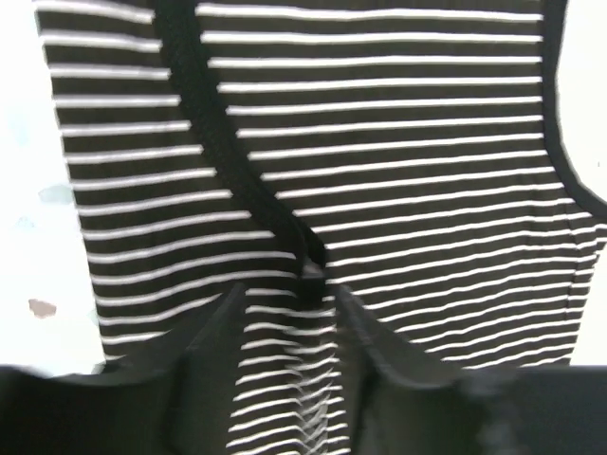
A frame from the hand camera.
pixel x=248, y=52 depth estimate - 15.0cm
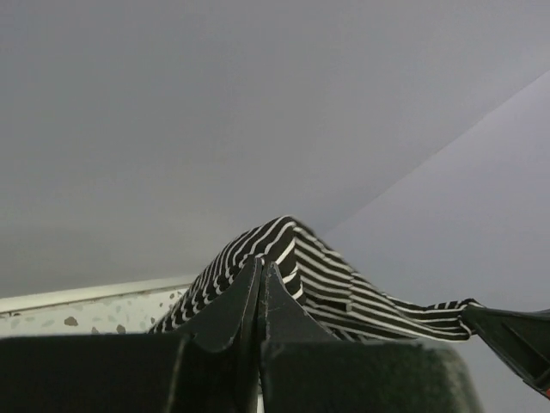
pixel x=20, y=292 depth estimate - 47.9cm
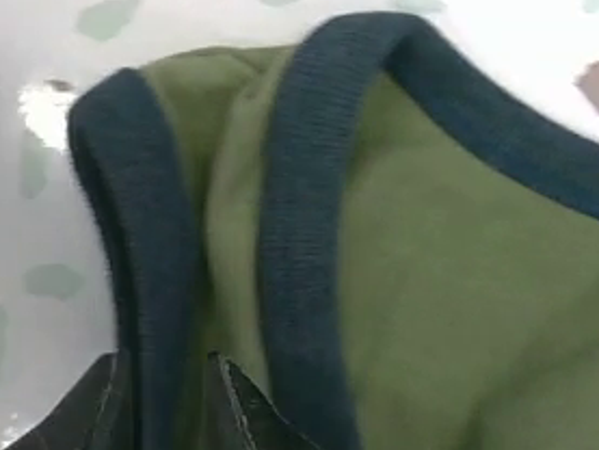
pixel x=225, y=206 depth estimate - 17.3cm
